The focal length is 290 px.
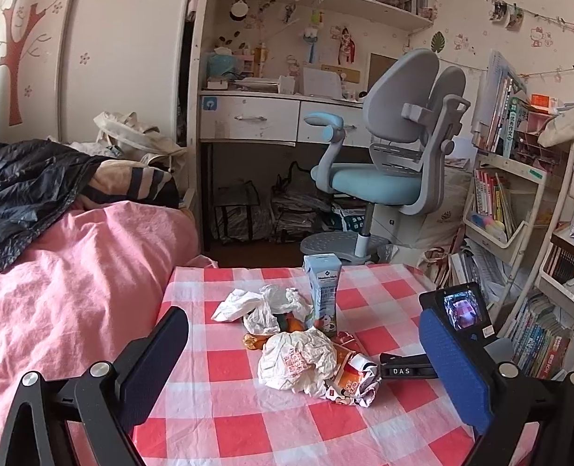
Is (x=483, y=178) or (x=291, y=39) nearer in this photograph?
(x=483, y=178)

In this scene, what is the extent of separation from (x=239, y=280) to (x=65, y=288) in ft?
1.049

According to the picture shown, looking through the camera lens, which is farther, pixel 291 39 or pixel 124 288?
pixel 291 39

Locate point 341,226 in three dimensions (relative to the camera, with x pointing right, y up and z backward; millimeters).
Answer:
(310, 35, -1619)

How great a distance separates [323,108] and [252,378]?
1114 millimetres

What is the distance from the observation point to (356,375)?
0.330 meters

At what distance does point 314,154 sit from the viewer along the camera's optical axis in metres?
1.757

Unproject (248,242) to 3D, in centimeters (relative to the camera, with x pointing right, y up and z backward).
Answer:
(-21.3, -5.4, -157.3)

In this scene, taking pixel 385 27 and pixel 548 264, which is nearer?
pixel 548 264

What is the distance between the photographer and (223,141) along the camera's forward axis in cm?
114.7

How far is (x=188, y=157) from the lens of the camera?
105.5 centimetres

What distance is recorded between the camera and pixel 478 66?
1.004 metres

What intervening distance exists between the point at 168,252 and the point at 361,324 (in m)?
0.400

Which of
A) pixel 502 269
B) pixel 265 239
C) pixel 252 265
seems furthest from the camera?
pixel 265 239

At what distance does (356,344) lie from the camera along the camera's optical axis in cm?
38.9

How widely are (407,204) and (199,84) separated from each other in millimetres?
883

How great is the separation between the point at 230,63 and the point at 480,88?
43.60 inches

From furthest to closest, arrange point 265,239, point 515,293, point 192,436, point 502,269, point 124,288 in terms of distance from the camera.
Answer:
point 265,239
point 502,269
point 515,293
point 124,288
point 192,436

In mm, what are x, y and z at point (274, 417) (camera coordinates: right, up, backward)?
(-17, -214, -286)

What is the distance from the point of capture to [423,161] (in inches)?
30.21

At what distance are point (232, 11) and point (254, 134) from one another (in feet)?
2.256

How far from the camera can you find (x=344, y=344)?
393 millimetres

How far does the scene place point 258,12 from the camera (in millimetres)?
1297
